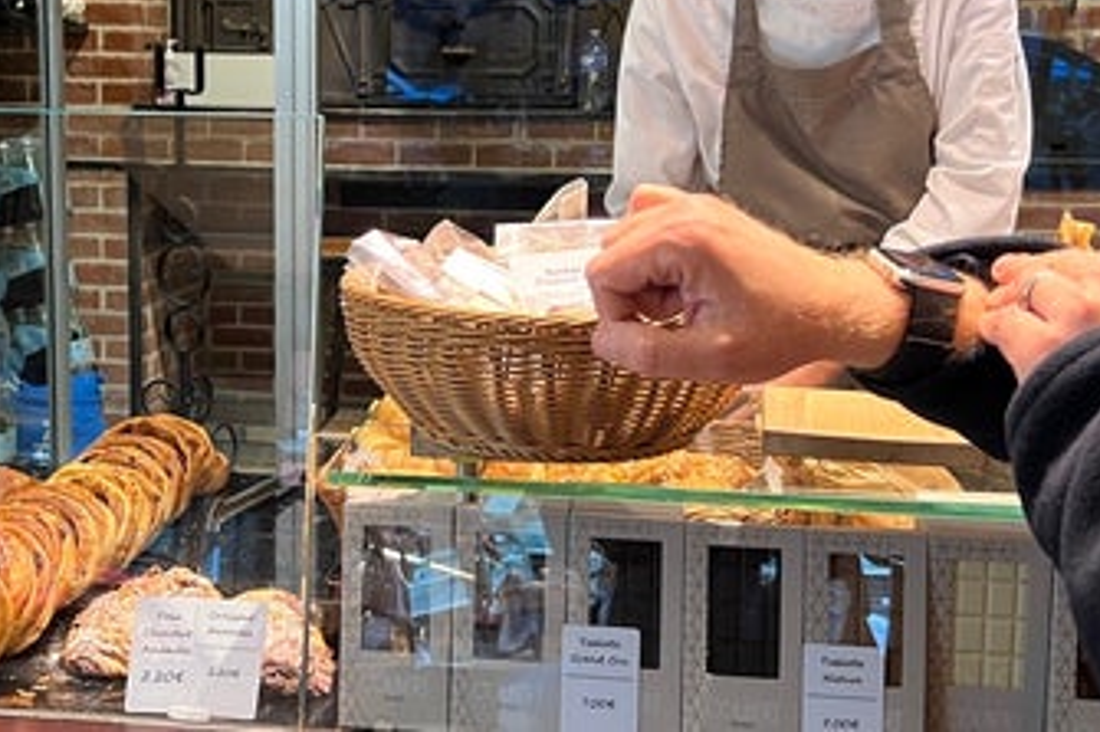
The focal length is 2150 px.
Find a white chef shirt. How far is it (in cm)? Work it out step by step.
Location: (829, 34)
Edges: (622, 54), (1022, 54)
Size in pixels = 1022 - 622 = 400 px
Physical size ≈ 50.3 cm
Depth = focal length · physical size / size in pixels = 2150 · 50.3 / 400 = 270.4 cm
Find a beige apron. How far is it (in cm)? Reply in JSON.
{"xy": [829, 119], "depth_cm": 270.5}
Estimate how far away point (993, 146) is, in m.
2.651
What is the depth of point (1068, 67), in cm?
335.7
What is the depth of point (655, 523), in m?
1.341
